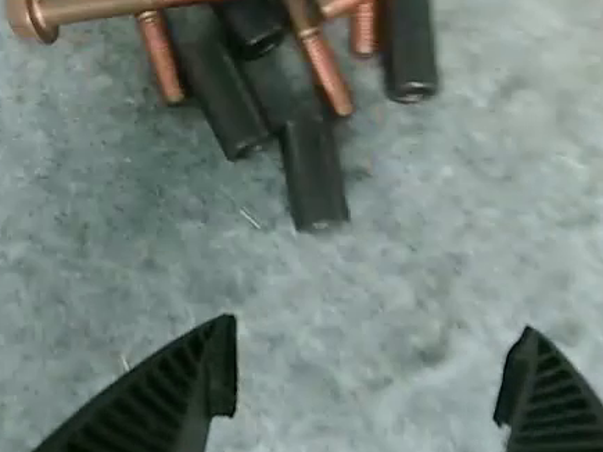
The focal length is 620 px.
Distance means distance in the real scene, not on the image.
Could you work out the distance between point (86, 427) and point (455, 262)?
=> roughly 13.8 cm
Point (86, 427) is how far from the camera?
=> 9.0 cm from the camera.
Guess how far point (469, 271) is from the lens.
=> Maybe 20.1 cm.
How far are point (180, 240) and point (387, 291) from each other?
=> Around 6.7 cm.
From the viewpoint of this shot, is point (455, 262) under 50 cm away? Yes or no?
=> Yes
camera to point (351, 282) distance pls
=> Around 19.7 cm.
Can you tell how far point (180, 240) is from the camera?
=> About 19.3 cm.
